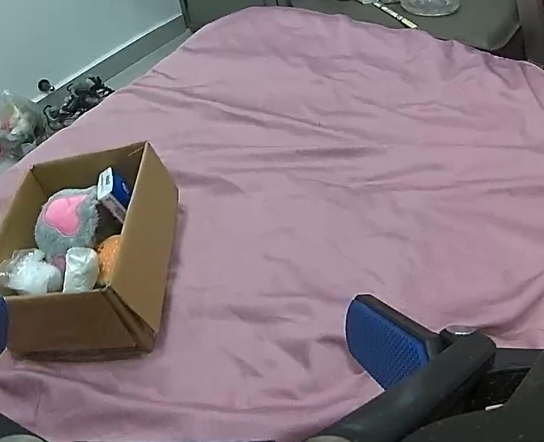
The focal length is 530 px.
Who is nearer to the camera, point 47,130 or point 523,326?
point 523,326
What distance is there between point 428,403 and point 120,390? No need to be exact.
about 38 cm
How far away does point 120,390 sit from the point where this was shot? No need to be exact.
about 41 cm
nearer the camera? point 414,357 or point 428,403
point 428,403
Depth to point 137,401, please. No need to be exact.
about 39 cm
